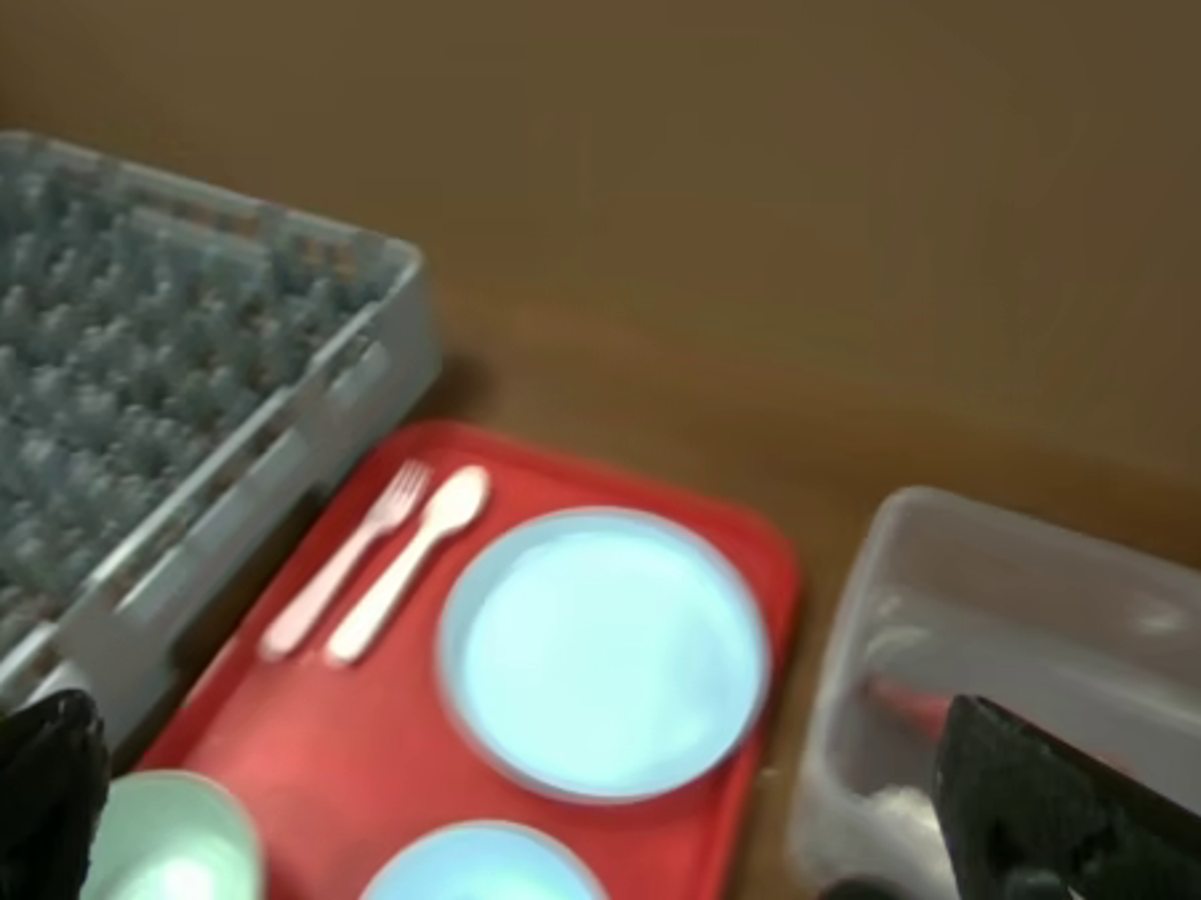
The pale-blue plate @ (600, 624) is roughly 0.18 m across.
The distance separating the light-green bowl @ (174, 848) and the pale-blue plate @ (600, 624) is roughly 0.26 m.
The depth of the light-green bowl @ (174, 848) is 0.44 m.
